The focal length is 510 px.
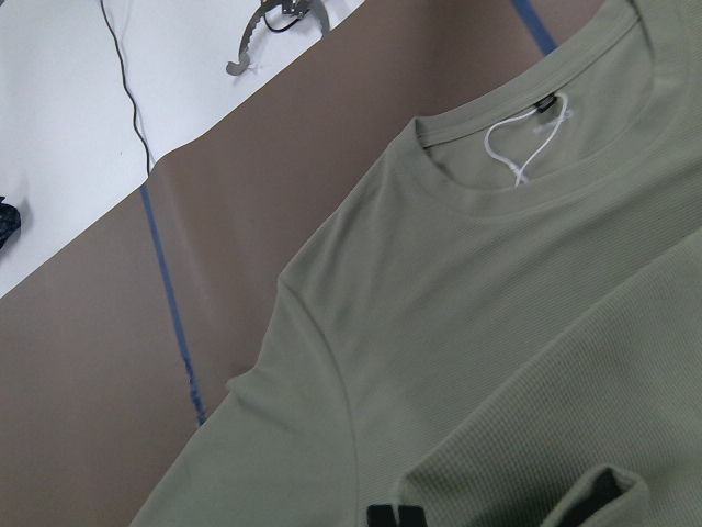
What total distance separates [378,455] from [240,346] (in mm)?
157

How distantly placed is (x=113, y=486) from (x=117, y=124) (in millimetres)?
513

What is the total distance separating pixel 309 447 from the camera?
398 millimetres

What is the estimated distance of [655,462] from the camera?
21.1cm

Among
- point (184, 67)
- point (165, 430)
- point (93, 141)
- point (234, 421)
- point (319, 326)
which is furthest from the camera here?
point (93, 141)

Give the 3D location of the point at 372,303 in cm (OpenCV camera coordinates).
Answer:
(1.5, 3.2, 38.8)

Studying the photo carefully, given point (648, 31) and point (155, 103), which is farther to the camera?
point (155, 103)

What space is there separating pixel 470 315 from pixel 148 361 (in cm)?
33.0

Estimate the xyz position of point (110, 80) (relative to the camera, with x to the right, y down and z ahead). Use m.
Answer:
(-0.376, -0.281, 0.786)

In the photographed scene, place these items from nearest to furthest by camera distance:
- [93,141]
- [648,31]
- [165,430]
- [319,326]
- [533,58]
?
[648,31] → [533,58] → [319,326] → [165,430] → [93,141]

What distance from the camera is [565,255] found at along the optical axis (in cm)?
32.4

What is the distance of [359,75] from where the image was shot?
42.4 cm

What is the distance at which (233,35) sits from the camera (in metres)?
0.66

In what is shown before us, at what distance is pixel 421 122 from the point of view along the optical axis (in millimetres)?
388

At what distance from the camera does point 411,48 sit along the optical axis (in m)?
0.40

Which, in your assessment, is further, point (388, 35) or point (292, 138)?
point (292, 138)

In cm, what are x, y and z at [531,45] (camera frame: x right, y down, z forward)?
(12.5, -15.2, 35.5)

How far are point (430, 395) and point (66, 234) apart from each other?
0.68 metres

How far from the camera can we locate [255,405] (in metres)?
0.43

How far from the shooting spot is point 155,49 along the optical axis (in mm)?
738

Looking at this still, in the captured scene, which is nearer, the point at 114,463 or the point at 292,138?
the point at 292,138

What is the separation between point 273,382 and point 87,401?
255 millimetres

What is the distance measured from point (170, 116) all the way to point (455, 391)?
558mm
